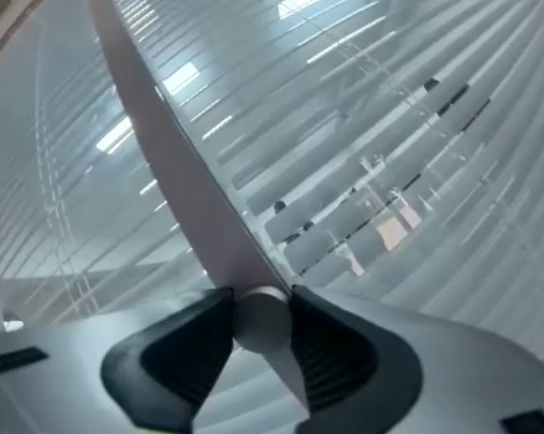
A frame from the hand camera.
Q1. Give me the range from the camera to pixel <304, 192>. (Unit: m)
A1. 0.132 metres.

Q2. Give me the range from the camera to pixel <157, 126>. (Unit: m)
A2. 0.130 metres.

Q3. Give me the range from the camera to pixel <276, 359>. (Unit: m)
A3. 0.118 metres.

Q4. Give me the range from the camera to pixel <355, 140>. (Unit: m)
A4. 0.131 metres.

